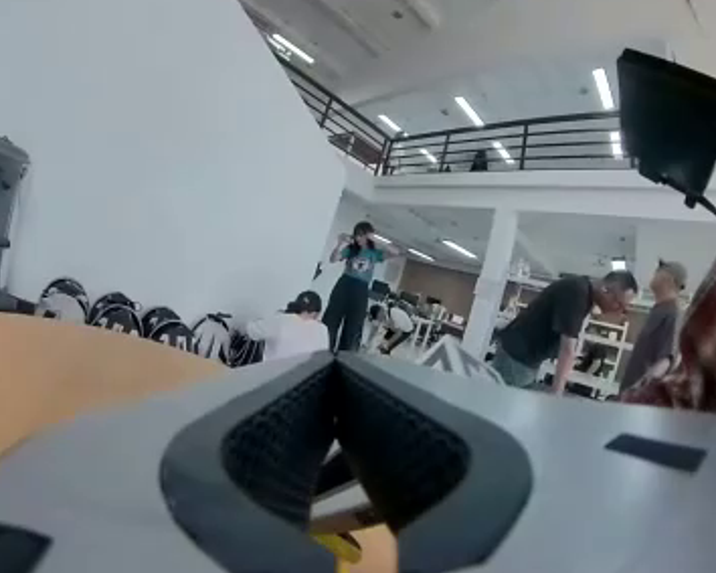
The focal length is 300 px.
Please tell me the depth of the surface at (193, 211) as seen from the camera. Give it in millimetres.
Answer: About 2153 mm
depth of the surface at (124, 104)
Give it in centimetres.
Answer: About 156 cm
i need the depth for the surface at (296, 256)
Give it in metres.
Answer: About 2.98 m
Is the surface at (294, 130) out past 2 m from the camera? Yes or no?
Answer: Yes
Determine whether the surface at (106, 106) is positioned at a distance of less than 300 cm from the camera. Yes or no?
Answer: Yes
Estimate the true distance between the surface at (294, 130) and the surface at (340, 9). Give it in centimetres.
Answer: About 598 cm
